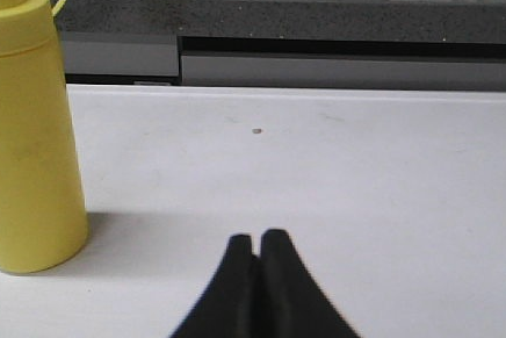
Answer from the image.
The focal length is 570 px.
**Question:** Horizontal alignment with the bottle seen at x=9, y=123 requires moving which way, left or right?
(A) right
(B) left
**Answer:** B

**Question:** Give the along-axis distance from the fingertip plane to the bottle seen at x=9, y=123.
(A) 0.115 meters
(B) 0.184 meters
**Answer:** B

